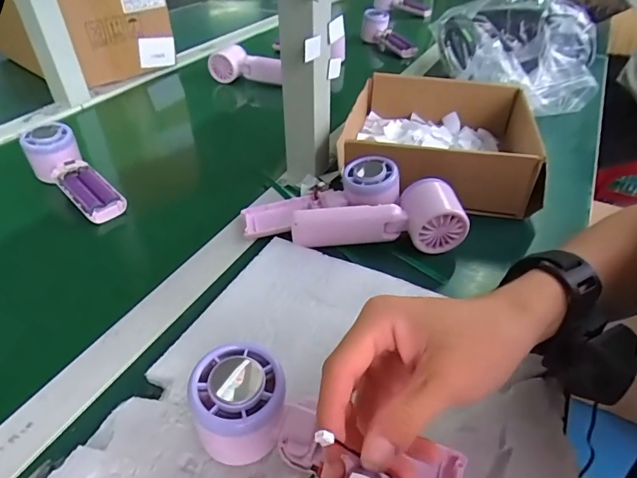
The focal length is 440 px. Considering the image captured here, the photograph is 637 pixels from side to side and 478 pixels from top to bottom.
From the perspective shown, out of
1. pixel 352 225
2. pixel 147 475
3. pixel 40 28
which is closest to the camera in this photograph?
pixel 147 475

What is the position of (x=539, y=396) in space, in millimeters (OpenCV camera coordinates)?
(153, 109, 304)

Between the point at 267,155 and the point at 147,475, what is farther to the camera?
the point at 267,155

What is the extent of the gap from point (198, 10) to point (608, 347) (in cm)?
142.3

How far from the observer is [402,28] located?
126.6 cm

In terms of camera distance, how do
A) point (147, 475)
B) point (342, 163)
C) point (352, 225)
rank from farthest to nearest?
point (342, 163), point (352, 225), point (147, 475)

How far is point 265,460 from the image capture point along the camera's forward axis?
27.4 cm

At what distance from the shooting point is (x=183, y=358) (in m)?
0.329

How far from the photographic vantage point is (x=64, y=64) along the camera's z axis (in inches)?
26.23

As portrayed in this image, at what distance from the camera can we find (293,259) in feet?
1.354

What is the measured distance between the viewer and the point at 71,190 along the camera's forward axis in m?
0.488

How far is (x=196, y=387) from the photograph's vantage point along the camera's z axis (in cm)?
25.4

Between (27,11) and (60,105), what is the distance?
0.131 m

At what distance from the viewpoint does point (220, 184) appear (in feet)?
3.217

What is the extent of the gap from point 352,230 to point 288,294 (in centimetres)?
9.3

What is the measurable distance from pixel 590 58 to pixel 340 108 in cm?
62.5

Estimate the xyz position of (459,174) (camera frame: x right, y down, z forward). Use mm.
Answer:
(149, -68, 462)

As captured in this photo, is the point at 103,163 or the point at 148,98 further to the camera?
the point at 148,98

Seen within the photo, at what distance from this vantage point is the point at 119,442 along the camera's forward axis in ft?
0.924

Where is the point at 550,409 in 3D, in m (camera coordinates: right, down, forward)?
(0.158, 0.116, 0.299)

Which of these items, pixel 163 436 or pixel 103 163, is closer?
pixel 163 436

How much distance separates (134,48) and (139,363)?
2.106 ft

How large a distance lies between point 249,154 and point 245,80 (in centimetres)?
16.6
